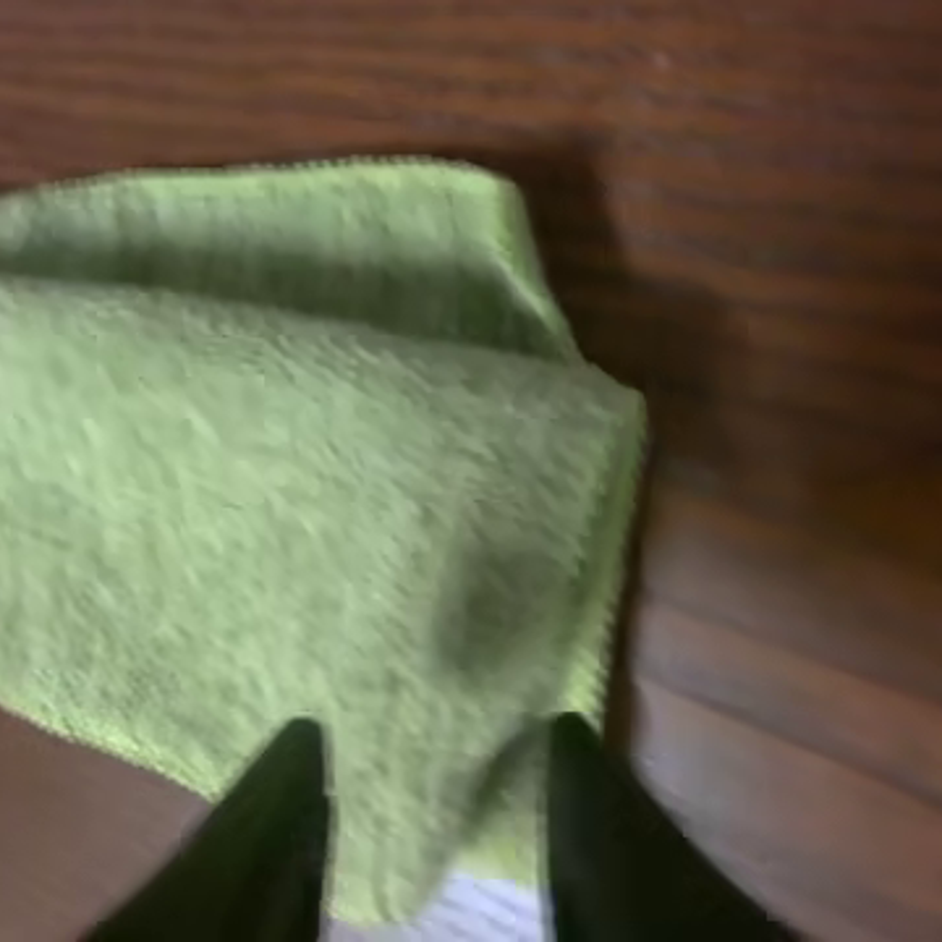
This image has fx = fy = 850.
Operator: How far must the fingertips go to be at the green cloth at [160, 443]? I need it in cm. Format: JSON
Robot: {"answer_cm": 8.1}
